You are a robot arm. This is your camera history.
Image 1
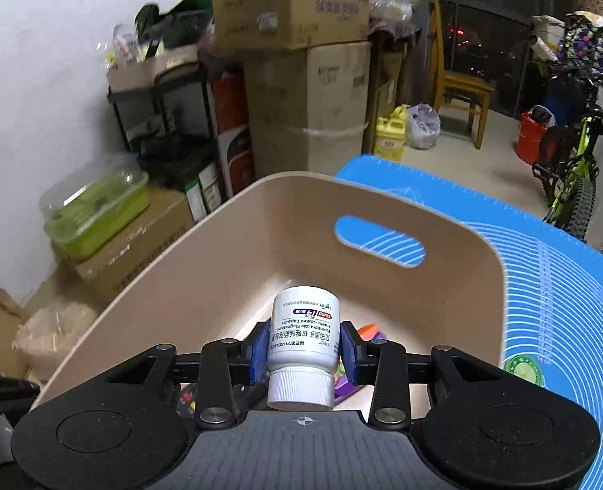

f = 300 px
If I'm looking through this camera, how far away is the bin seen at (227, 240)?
22.4 centimeters.
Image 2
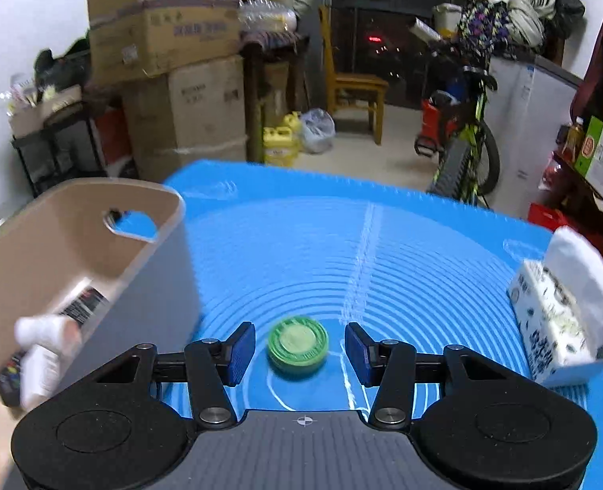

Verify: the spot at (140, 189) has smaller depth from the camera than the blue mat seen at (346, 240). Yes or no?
Yes.
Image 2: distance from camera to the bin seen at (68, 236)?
25.6 centimeters.
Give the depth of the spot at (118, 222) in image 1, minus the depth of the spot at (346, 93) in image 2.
-145.4 centimeters.
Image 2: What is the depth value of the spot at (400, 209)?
41.2 centimeters.
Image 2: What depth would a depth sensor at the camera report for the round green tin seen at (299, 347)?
22.2 centimeters.
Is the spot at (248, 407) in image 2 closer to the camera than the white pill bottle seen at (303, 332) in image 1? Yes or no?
No.
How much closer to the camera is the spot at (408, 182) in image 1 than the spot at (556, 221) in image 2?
20.9 centimeters.
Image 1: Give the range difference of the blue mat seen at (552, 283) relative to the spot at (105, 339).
15.1 centimeters.
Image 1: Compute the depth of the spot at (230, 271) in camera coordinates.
24.0 centimeters.
